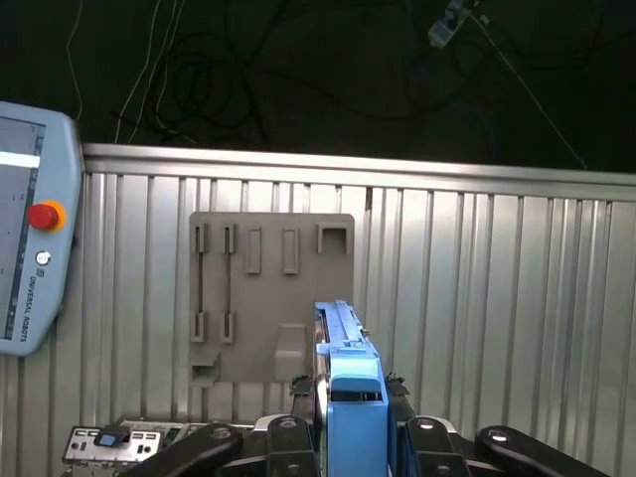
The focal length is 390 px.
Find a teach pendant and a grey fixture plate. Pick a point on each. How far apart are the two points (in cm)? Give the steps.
Teach pendant: at (31, 257), depth ~ 46.1 cm
Grey fixture plate: at (269, 288), depth ~ 49.7 cm
Difference across the image ~ 28.2 cm
Depth difference = 49.7 - 46.1 = 3.6 cm
Straight-line distance = sqrt(difference across the image**2 + depth difference**2) = sqrt(28.2**2 + 3.6**2) = 28.4 cm
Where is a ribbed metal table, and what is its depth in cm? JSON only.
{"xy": [497, 297], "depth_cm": 51.3}
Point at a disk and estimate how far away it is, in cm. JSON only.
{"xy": [351, 383], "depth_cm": 13.6}
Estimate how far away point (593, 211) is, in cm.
51.3
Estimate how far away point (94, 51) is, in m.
1.325
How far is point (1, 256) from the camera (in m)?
0.466
